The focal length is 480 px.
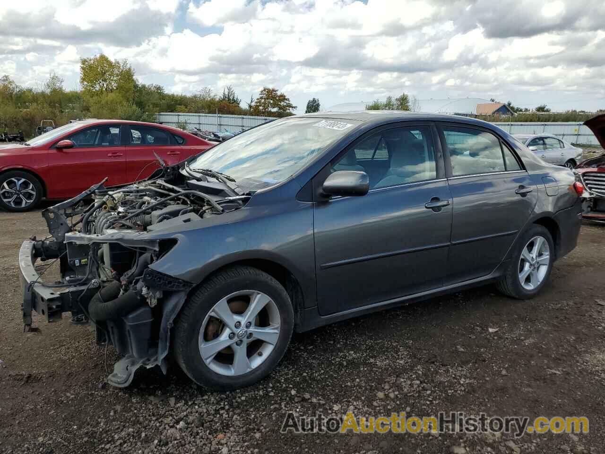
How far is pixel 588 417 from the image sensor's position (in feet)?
8.96

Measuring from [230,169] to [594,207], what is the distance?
7.04m

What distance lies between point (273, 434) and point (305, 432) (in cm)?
17

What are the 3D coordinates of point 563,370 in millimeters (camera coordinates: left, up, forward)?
(-1779, -976, 3262)

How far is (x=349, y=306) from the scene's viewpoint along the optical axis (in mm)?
3334

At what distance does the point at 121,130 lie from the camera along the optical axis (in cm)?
862

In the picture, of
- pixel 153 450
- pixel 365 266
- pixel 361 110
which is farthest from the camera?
pixel 361 110

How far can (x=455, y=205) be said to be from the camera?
3.70m

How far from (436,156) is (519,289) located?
162cm

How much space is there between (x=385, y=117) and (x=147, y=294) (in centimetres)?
218

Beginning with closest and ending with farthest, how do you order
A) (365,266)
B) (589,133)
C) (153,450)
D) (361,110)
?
(153,450), (365,266), (361,110), (589,133)

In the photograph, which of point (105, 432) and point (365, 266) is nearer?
point (105, 432)

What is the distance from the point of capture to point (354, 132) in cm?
341

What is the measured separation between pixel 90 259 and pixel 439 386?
2374 millimetres

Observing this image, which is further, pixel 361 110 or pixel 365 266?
pixel 361 110

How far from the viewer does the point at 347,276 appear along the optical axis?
323 centimetres

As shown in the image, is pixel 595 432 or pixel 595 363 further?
pixel 595 363

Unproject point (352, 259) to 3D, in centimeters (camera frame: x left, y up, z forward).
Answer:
(-34, -22, 321)

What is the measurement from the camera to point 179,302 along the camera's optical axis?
8.69ft

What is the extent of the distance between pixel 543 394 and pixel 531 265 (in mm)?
1781

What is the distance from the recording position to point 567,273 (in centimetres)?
538

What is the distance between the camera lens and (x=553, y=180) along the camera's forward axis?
450 centimetres

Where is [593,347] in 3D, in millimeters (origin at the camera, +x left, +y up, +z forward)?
(-2202, -909, 3611)
